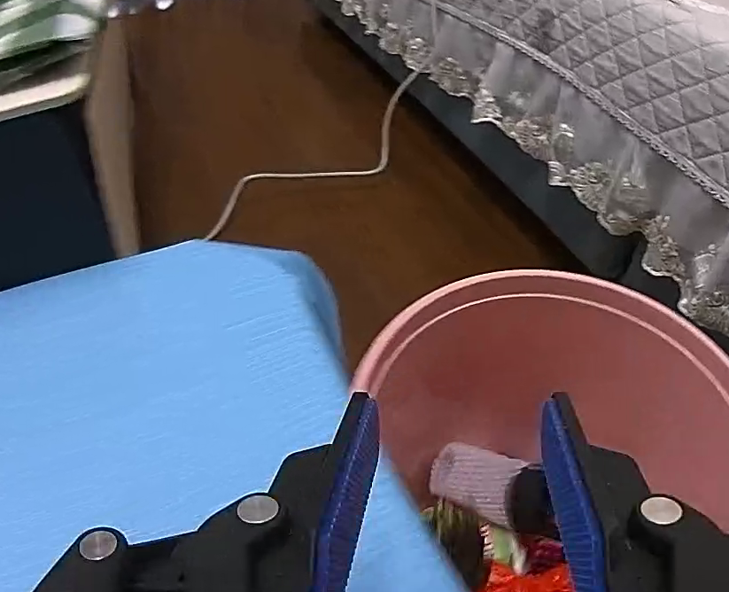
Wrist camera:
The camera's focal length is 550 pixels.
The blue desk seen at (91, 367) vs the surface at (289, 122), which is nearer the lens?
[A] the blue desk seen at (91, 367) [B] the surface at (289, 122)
A
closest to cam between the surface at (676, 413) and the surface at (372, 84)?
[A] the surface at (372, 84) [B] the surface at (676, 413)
B
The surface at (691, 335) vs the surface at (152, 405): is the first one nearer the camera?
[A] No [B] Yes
A
